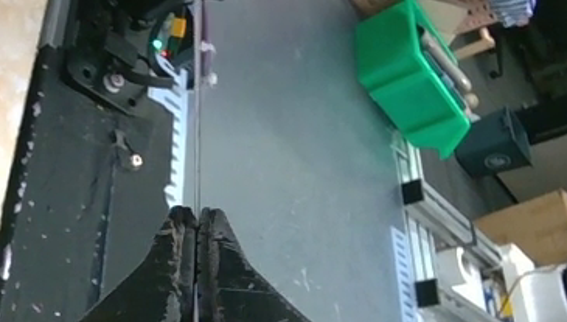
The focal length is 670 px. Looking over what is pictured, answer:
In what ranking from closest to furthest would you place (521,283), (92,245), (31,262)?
(31,262)
(92,245)
(521,283)

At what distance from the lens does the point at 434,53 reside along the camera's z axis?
2.648ft

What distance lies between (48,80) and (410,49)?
0.491m

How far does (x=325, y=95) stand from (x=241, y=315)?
65.0 centimetres

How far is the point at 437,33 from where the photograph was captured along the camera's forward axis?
2.912ft

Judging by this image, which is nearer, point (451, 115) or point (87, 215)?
point (87, 215)

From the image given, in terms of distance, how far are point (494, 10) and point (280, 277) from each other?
0.497 metres

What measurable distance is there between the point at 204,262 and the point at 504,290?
3.123ft

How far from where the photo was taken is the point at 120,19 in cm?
44.5

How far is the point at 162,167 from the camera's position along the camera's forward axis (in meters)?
0.452

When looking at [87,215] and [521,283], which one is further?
[521,283]

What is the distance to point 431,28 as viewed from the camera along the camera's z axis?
2.856ft

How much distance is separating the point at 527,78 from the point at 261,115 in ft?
16.549

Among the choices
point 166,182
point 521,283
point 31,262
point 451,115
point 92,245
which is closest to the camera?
point 31,262

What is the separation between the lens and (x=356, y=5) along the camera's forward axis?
89.6 cm

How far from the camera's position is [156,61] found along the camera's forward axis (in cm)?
47.0

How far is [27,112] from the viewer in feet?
1.232

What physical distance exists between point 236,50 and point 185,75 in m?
0.094

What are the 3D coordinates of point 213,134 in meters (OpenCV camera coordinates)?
(-0.056, -0.021, 0.524)

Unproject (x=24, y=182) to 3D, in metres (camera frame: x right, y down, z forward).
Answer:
(-0.142, 0.012, 0.353)

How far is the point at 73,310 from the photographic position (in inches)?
13.97

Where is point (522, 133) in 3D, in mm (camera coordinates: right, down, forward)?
(1448, -177, 4334)
